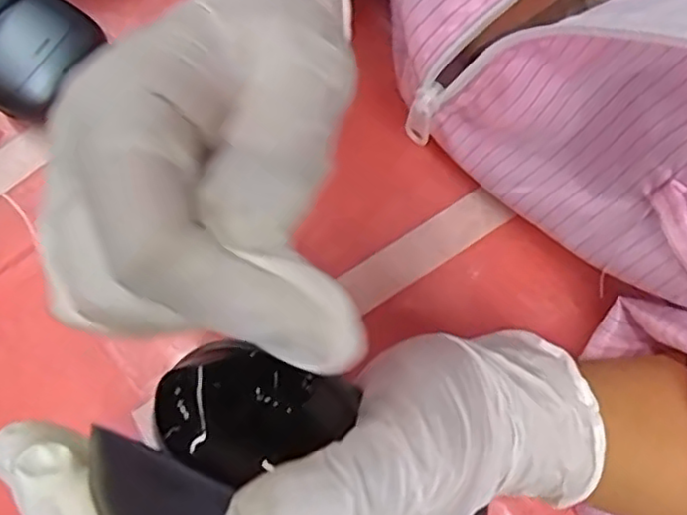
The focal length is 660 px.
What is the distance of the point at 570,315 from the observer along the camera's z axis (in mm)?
287

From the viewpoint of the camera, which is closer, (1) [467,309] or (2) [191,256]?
(2) [191,256]

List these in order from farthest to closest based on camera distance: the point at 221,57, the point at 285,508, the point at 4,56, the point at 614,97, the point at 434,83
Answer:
the point at 4,56
the point at 434,83
the point at 614,97
the point at 221,57
the point at 285,508

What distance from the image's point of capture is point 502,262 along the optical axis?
29.3 centimetres

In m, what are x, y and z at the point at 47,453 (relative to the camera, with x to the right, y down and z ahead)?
(-0.071, 0.047, 0.158)

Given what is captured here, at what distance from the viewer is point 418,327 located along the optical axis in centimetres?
28.1

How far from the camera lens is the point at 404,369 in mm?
166

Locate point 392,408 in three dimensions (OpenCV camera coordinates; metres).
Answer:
(0.011, 0.035, 0.155)

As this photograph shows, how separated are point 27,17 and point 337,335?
23.2cm

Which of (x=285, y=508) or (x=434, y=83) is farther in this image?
(x=434, y=83)

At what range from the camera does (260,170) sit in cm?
13.7

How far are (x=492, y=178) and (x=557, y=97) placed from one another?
0.140 ft

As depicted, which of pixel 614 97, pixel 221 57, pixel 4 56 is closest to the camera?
pixel 221 57

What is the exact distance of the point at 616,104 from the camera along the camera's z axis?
0.207m

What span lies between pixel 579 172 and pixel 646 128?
29mm

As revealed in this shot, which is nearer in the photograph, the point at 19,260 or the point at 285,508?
the point at 285,508

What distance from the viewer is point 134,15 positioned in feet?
1.049

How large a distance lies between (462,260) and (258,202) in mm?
168

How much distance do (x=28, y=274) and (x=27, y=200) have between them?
35 mm

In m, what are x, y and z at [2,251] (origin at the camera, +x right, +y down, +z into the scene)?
(-0.151, -0.003, 0.291)

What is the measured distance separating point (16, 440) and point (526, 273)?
0.690ft

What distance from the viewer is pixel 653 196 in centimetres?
20.5

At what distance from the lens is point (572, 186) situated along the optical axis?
0.749 feet
